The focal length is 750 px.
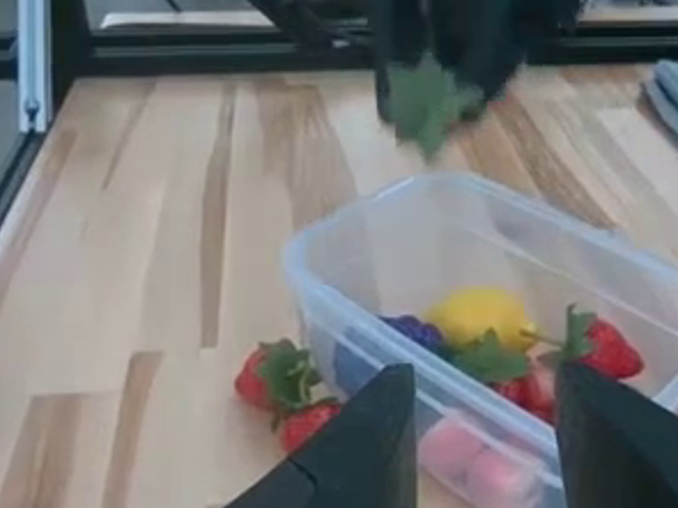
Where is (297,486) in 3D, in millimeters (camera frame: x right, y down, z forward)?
(-4, 21, 69)

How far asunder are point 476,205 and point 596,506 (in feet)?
1.033

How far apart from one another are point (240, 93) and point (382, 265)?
356 millimetres

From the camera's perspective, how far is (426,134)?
310mm

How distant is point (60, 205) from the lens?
20.76 inches

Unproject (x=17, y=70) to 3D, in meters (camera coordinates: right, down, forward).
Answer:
(-0.283, -0.163, 0.696)

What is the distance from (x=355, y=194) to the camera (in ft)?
1.753

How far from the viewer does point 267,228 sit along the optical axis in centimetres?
50.0

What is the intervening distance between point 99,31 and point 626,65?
0.516 metres

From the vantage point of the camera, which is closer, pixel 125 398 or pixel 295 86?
pixel 125 398

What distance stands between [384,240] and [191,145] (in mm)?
275

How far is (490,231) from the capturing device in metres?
0.390

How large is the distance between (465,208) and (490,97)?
10.9 cm

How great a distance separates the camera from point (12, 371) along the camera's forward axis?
1.302 ft

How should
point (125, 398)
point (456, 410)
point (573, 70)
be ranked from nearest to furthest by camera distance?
point (456, 410)
point (125, 398)
point (573, 70)

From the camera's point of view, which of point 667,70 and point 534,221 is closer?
point 534,221

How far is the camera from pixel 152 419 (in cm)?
36.6

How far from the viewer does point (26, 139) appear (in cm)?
60.8

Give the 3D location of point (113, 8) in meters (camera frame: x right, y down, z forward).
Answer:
(-0.216, -0.239, 0.754)

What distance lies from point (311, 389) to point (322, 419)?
0.031 meters

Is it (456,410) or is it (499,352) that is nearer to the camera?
(456,410)

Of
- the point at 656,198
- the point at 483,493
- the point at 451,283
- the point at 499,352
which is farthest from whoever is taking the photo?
the point at 656,198

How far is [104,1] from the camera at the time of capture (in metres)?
0.728
